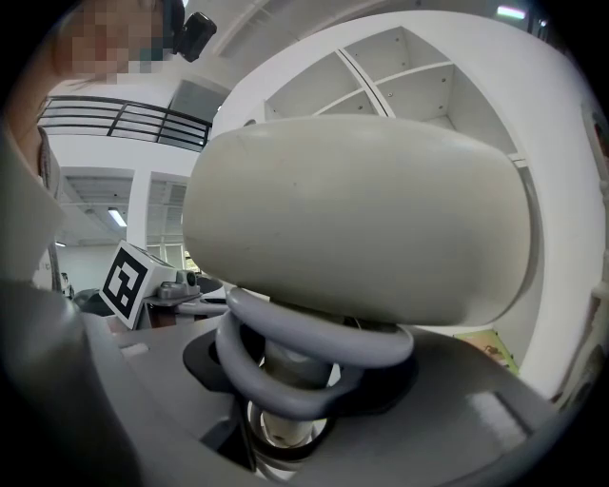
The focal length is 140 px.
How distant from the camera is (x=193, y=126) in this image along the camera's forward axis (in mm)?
1711

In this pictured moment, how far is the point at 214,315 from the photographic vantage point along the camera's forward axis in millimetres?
112

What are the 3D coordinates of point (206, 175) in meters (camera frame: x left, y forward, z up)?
(0.049, 0.061, 0.033)

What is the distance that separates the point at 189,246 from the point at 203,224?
2.4 centimetres

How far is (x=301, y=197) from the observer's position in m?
0.049

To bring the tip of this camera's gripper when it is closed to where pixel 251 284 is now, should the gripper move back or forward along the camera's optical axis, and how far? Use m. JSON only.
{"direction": "back", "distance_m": 0.033}

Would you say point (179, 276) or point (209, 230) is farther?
point (179, 276)

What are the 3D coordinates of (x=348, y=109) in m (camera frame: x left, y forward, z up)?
(-0.140, 0.352, 0.412)

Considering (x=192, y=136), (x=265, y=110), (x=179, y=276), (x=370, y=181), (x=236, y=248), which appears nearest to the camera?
(x=370, y=181)

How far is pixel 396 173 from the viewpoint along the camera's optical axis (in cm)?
3.9

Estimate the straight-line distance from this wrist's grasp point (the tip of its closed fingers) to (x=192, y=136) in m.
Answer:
3.064

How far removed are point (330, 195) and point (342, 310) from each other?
53mm

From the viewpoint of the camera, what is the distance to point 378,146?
4.1 cm

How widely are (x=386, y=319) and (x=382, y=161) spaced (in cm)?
6.8

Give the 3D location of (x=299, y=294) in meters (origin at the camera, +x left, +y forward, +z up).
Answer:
(0.002, 0.066, -0.026)

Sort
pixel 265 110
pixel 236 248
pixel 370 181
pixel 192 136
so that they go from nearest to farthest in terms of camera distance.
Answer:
pixel 370 181, pixel 236 248, pixel 265 110, pixel 192 136

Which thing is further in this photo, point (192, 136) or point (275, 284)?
point (192, 136)

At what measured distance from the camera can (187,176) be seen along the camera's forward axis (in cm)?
161.0

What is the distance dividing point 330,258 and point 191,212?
0.077 metres

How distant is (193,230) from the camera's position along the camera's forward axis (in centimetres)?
7.0

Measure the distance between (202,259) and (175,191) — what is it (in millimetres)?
3011

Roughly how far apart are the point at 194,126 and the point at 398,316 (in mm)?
3247

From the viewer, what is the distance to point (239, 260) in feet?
0.216

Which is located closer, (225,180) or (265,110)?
(225,180)

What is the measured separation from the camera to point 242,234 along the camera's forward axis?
0.059m

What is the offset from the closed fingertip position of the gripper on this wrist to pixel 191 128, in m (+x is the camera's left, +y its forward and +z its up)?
(1.898, 1.588, 1.943)

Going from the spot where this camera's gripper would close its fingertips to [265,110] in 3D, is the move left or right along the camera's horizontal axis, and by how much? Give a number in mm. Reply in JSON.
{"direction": "left", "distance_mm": 171}
